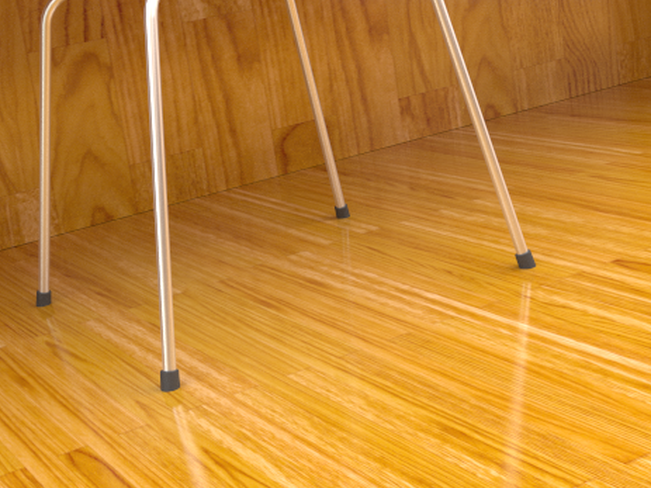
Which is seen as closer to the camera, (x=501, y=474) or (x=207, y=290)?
(x=501, y=474)

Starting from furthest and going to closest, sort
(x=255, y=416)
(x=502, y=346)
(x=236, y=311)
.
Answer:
(x=236, y=311) > (x=502, y=346) > (x=255, y=416)

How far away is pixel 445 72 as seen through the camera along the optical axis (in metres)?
2.03

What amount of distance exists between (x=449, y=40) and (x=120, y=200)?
69 centimetres

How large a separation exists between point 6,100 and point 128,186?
22 centimetres

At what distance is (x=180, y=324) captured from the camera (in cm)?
128

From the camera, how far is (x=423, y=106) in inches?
79.5

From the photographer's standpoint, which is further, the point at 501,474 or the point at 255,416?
the point at 255,416

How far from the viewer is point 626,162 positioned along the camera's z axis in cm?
167

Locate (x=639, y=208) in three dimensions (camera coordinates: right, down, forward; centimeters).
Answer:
(36, -4, 145)

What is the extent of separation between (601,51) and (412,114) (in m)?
0.41

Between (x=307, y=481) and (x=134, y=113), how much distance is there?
96 centimetres

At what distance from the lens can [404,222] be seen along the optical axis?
1.54 m

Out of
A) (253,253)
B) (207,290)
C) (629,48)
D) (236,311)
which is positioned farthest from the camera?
(629,48)

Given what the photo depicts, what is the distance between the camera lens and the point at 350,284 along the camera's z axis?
1.33 meters

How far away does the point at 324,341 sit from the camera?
1.18 meters

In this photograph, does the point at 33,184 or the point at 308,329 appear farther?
the point at 33,184

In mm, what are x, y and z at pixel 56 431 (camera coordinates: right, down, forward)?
(-226, 157, 1056)

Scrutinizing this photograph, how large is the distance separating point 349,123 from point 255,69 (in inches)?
7.4

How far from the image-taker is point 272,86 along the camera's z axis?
187cm

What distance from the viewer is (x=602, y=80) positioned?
7.24 feet

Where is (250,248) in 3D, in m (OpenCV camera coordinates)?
(-0.09, 0.00, 1.53)

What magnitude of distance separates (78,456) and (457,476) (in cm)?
31
